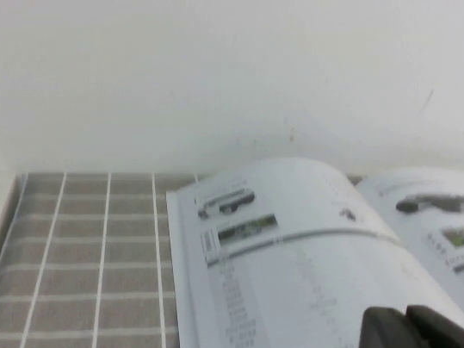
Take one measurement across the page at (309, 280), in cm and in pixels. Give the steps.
Real span ≈ 18.4 cm
Opposite edges: (193, 308), (411, 257)
Span in the image = √((411 − 193)² + (308 − 257)²) = 224 px
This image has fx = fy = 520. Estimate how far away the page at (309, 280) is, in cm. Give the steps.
Depth = focal length × real span / span in the image = 520 × 18.4 / 224 = 42.7 cm
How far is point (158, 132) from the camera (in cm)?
57.6
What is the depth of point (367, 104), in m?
0.57
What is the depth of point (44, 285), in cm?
43.2
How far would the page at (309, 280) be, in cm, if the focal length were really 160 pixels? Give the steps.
Depth = focal length × real span / span in the image = 160 × 18.4 / 224 = 13.1 cm
